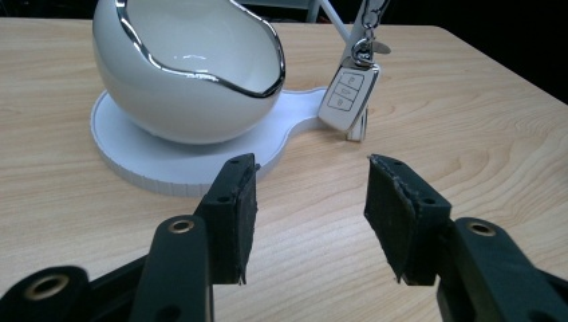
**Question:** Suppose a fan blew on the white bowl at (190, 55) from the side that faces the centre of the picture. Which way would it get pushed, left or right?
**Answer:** left

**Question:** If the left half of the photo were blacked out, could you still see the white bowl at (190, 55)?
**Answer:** no

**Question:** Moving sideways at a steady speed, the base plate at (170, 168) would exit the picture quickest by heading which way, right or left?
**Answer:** left

